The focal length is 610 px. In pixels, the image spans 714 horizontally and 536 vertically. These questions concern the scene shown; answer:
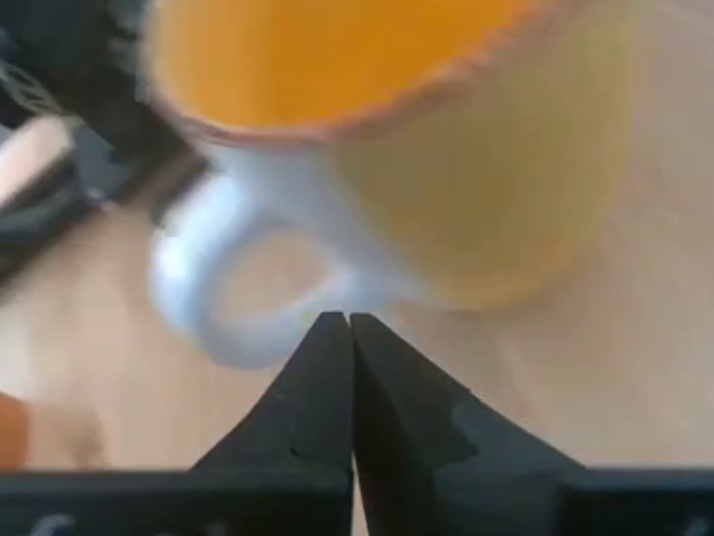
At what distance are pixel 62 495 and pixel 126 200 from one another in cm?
50.4

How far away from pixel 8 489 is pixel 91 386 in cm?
43.4

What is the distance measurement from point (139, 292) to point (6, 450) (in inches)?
5.57

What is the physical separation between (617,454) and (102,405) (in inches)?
14.09

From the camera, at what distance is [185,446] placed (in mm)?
374

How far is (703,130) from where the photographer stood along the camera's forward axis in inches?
7.00

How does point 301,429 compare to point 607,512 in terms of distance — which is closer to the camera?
point 607,512

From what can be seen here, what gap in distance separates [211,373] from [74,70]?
236mm

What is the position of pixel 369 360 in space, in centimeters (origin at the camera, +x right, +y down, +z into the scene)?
(0.1, 1.3, 8.8)

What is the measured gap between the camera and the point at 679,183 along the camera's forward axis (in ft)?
0.57

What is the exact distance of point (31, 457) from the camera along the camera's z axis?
1.373 ft

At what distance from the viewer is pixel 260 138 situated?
0.10 metres

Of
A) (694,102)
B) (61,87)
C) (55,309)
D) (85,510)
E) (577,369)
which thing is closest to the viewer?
(85,510)

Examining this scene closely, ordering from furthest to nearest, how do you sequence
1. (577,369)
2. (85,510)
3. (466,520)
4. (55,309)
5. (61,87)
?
(55,309)
(61,87)
(577,369)
(466,520)
(85,510)

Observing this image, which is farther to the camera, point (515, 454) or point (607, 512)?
point (515, 454)

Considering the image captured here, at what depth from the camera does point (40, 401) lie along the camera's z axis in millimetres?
439

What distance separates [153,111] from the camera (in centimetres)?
47.6

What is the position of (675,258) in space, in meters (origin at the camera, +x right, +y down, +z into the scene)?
(0.081, -0.003, 0.165)

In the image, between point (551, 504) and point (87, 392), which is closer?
point (551, 504)

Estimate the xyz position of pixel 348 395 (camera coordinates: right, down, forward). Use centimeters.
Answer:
(-0.1, 1.5, 7.6)

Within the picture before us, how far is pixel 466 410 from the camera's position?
73 mm

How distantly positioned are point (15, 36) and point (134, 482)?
44.2cm

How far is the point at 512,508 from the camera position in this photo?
0.05 metres
